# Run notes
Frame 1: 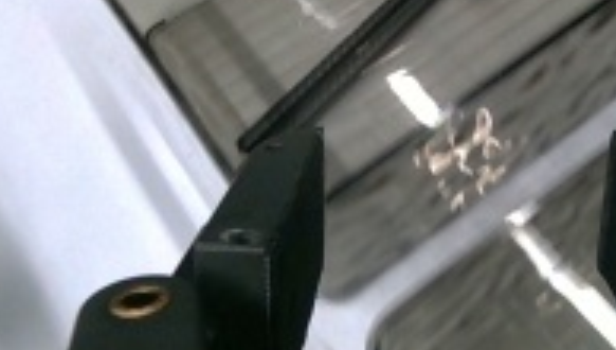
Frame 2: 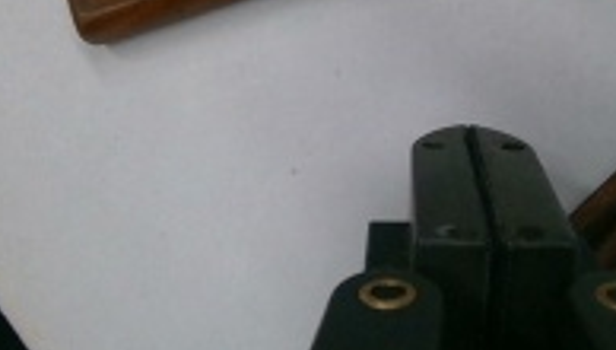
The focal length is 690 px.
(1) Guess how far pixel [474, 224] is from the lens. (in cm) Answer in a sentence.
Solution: From the lens, pixel [474, 224] is about 7.5 cm away.
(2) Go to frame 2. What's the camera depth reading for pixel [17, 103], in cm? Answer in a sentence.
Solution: In camera coordinates, pixel [17, 103] has a depth of 13.4 cm.
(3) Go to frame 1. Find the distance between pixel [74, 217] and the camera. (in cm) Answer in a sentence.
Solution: The estimated depth of pixel [74, 217] from the camera is 27.6 cm.
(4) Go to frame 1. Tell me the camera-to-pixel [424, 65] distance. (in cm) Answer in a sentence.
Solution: Relative to the camera, pixel [424, 65] sits at a depth of 27.3 cm.
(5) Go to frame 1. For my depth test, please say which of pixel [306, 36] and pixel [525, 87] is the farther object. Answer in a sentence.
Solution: For pixel [306, 36] versus pixel [525, 87], the deeper object is pixel [306, 36].
